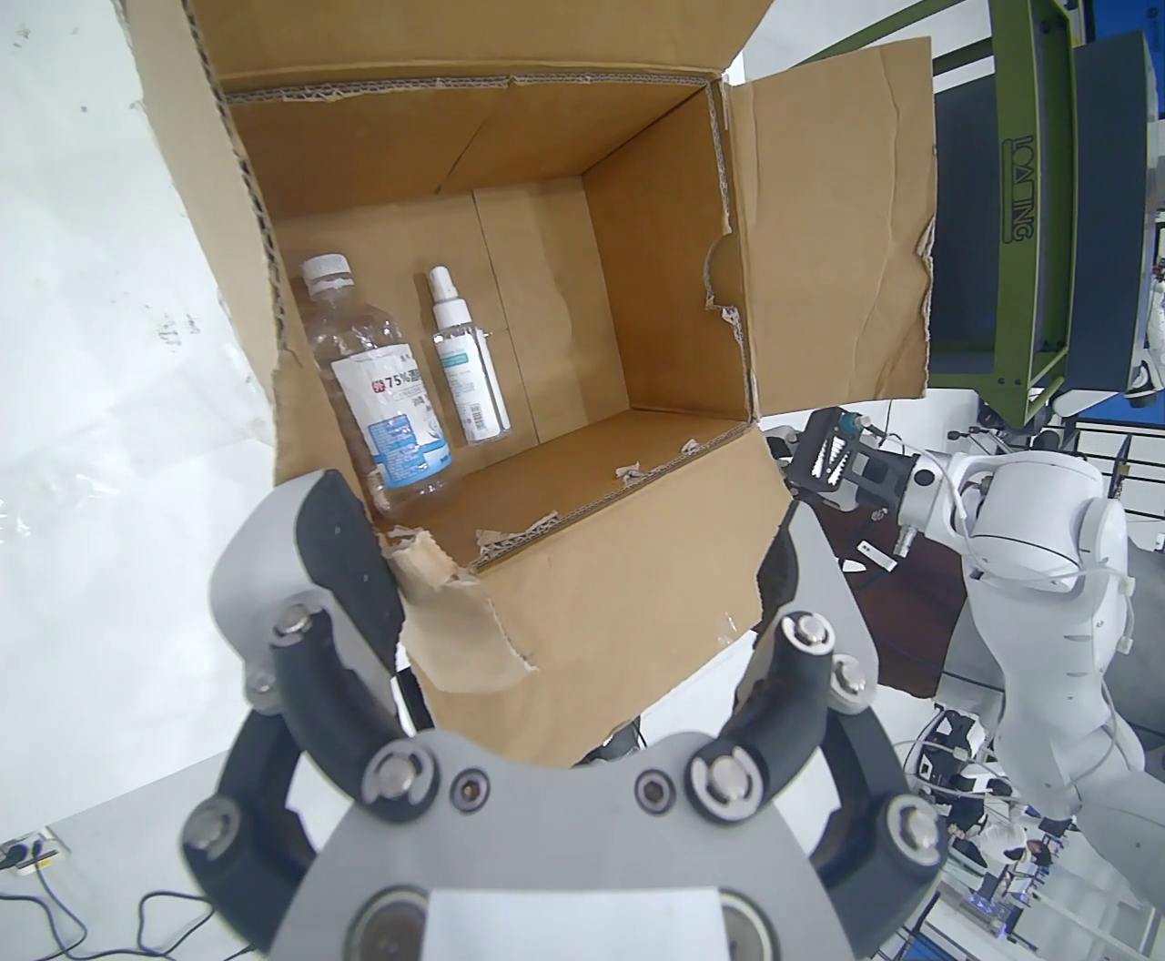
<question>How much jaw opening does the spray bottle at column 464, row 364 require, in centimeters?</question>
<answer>Approx. 3.8 cm</answer>
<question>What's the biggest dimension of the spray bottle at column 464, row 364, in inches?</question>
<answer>Approx. 5.3 in</answer>
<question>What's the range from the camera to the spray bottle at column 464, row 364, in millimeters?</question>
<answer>Approx. 334 mm</answer>
